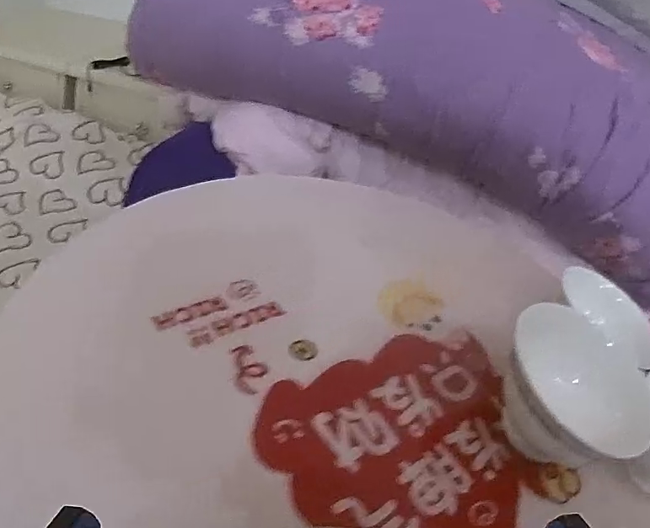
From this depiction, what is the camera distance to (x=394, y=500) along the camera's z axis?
0.281 meters

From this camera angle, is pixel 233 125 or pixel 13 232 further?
pixel 13 232

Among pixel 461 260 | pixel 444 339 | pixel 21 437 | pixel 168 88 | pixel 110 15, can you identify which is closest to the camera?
pixel 21 437

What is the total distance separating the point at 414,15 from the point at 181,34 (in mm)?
322

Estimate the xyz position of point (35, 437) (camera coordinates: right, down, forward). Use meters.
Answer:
(-0.158, 0.088, 0.242)

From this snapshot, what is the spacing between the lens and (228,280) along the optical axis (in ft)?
1.247

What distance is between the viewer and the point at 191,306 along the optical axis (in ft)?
1.147

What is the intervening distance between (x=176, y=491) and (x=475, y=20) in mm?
665

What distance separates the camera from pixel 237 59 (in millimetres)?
689

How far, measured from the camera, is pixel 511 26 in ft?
2.128

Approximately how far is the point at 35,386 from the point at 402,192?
65.8cm

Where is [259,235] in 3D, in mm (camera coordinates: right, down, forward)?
(-54, -24, 432)

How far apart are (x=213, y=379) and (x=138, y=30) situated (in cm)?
63.4

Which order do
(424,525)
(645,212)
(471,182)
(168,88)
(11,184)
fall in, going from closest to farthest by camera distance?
(424,525), (645,212), (471,182), (168,88), (11,184)

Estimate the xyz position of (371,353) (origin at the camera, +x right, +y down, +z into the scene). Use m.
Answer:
(0.033, 0.063, 0.369)

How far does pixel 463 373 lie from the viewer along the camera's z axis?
383 millimetres

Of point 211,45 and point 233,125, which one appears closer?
point 211,45

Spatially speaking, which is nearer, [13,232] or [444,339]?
[444,339]

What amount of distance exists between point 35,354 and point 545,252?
0.739m

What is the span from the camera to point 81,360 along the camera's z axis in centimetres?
29.0

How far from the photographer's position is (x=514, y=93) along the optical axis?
0.626 metres

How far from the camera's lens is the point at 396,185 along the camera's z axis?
82.0 centimetres

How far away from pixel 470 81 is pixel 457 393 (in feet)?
1.430
